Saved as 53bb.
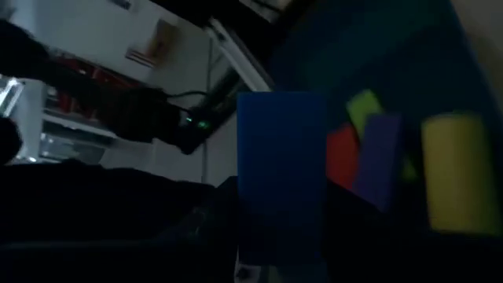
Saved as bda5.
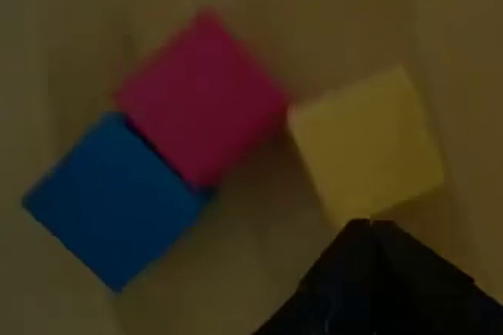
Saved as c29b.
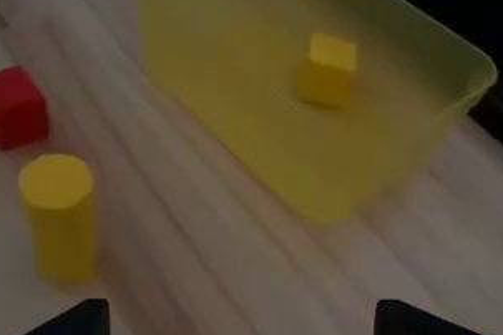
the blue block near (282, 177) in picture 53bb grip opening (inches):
1.2
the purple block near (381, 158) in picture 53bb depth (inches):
6.3
